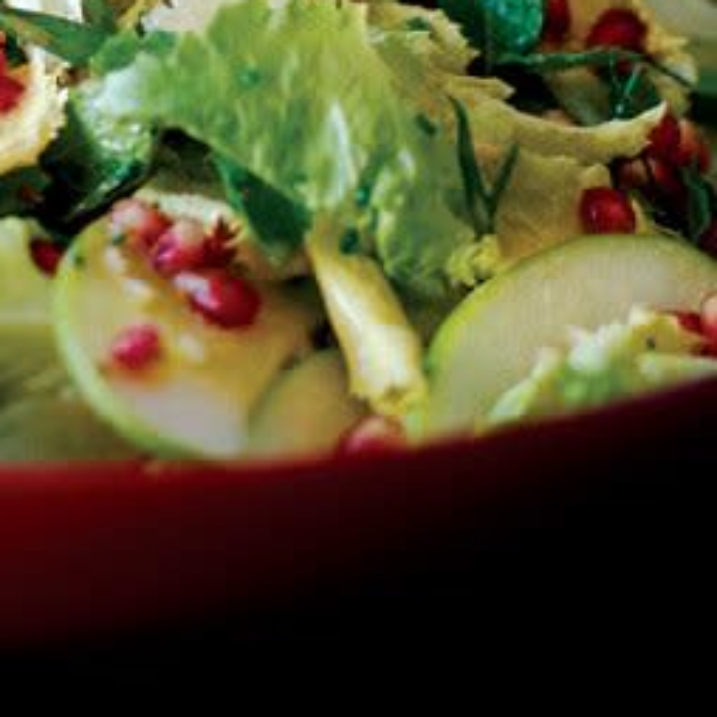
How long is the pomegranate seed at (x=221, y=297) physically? close to 1.4 centimeters
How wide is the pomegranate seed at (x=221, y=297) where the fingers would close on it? Around 0.9 centimeters across.
